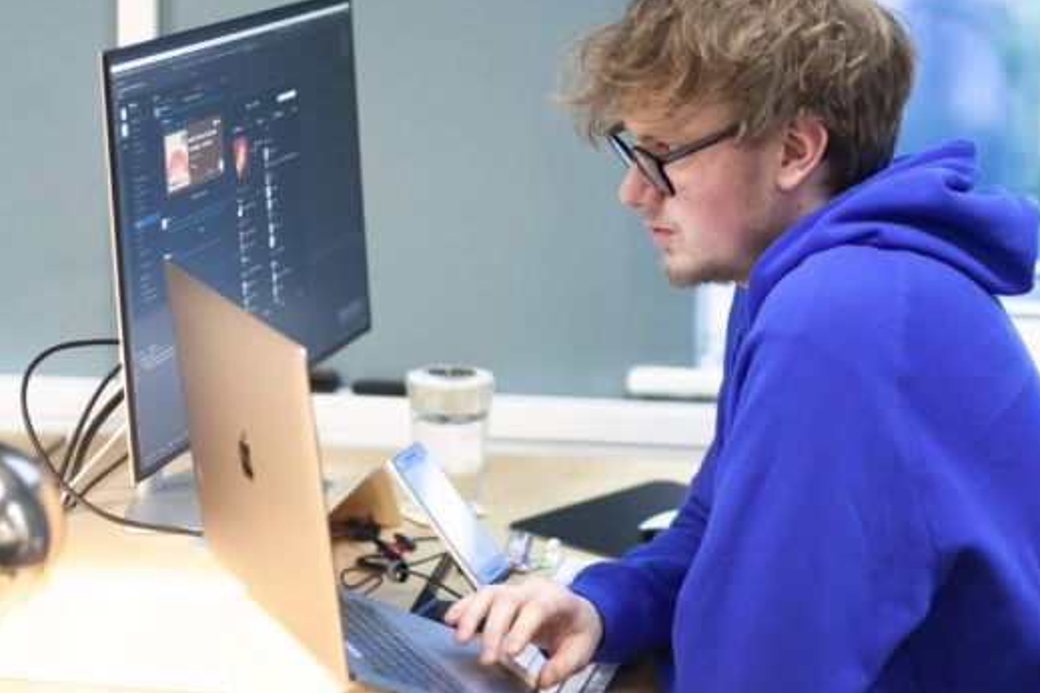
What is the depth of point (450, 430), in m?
2.277
